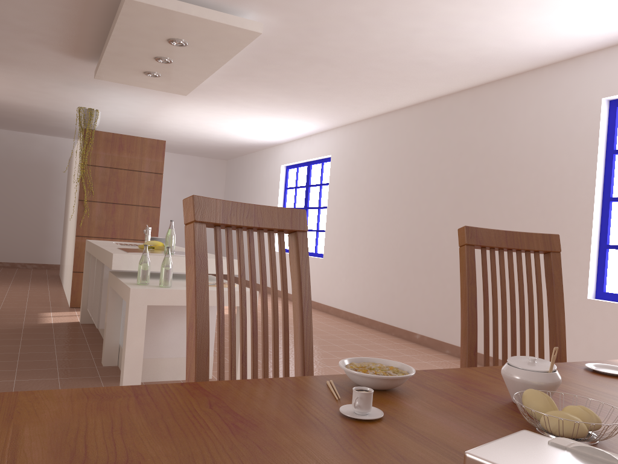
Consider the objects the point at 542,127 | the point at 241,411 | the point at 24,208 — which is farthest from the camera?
the point at 24,208

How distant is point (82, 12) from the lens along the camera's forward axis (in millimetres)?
3907

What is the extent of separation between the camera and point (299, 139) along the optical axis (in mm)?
8337

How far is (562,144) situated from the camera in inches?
161

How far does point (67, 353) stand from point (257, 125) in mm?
4461

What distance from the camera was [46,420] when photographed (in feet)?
2.22

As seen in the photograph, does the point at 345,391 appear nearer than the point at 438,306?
Yes

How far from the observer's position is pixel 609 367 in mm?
1266

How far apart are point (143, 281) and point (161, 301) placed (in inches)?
8.0

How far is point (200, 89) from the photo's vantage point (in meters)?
5.80

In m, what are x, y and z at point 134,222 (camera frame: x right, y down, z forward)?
(-2.03, -0.12, 6.23)

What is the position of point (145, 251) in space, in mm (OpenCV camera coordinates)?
(-944, 109, 3082)

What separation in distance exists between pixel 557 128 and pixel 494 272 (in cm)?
307

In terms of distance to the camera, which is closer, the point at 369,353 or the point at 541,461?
the point at 541,461

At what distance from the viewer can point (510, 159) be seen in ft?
14.9

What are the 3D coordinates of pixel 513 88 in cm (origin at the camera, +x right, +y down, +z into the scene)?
(174, -122, 455)

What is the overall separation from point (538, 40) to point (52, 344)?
168 inches

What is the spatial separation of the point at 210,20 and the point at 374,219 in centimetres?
336

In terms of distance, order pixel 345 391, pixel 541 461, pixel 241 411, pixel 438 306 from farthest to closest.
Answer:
pixel 438 306
pixel 345 391
pixel 241 411
pixel 541 461

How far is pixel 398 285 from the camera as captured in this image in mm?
5802

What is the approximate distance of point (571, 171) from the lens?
400cm

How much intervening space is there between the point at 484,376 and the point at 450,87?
438cm

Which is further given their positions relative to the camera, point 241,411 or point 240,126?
point 240,126
